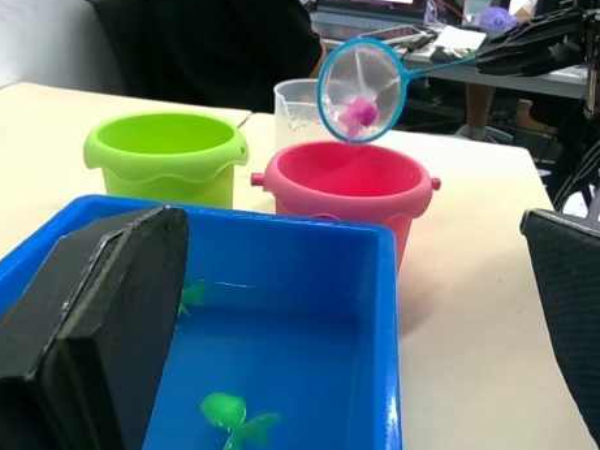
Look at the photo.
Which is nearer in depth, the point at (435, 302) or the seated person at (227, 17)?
The point at (435, 302) is closest.
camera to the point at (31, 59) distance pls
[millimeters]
Looks like 828 millimeters.
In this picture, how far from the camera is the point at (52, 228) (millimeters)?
Somewhere near 281 millimeters.
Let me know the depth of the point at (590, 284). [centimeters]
The depth is 7.3 centimeters.
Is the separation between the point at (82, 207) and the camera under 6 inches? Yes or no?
no
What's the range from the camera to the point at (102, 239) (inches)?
Its depth is about 2.8 inches.
